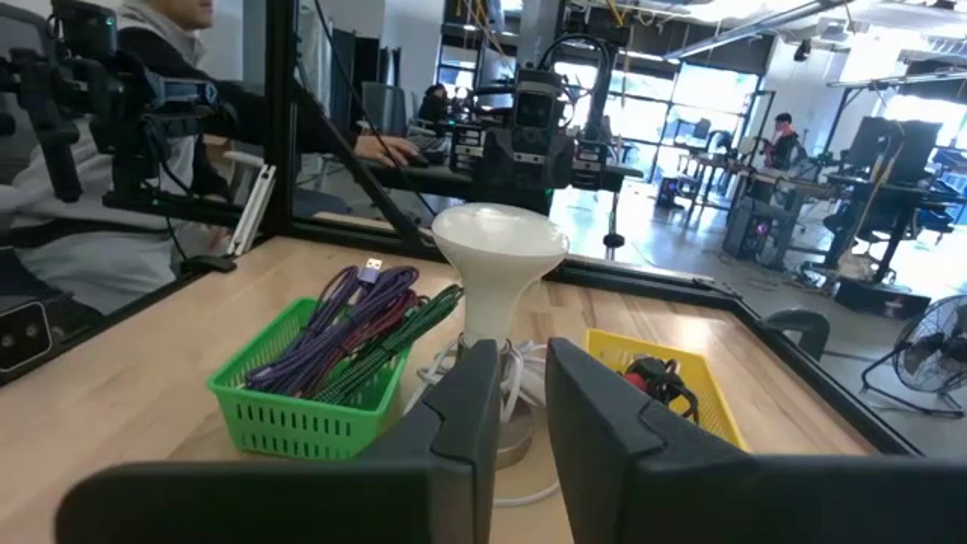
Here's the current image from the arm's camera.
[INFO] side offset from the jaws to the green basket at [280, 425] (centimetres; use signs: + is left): 13
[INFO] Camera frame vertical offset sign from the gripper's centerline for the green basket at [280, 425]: down
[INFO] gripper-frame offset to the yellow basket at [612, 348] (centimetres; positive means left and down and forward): (-11, 17, 31)
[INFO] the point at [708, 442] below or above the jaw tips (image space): below
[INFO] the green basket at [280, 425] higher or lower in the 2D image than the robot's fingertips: lower
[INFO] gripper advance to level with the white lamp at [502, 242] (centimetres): 18
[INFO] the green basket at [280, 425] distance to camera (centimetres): 30
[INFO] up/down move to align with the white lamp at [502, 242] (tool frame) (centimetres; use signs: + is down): 3
